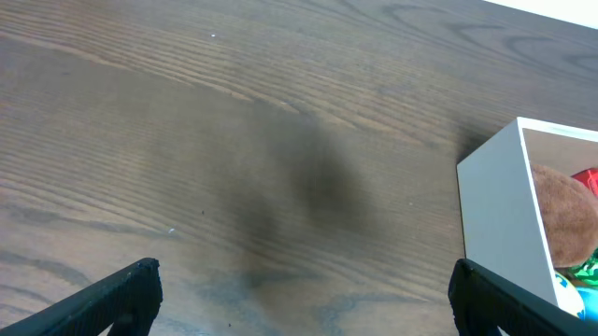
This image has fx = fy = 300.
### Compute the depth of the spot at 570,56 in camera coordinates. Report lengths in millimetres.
~489 mm

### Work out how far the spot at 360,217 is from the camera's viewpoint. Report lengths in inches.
~12.8 in

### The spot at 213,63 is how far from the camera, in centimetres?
~39.4 cm

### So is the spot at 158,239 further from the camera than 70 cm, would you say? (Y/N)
N

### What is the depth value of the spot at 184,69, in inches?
~15.1 in

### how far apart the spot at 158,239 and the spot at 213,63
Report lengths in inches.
~9.1 in

